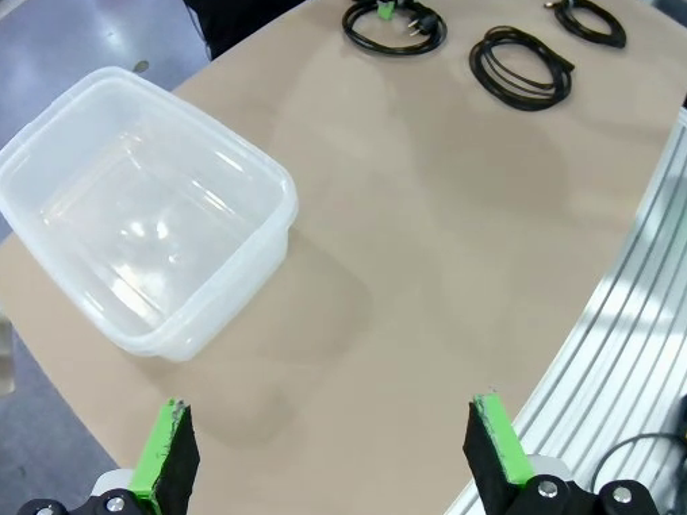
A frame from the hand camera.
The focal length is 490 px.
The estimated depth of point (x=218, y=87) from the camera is 25.3 inches.
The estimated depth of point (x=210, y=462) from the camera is 16.4 inches.
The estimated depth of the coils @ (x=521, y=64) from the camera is 26.2 inches.
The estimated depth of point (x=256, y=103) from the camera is 24.6 inches.
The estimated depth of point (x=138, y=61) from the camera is 79.0 inches.
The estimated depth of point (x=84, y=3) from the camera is 90.9 inches.
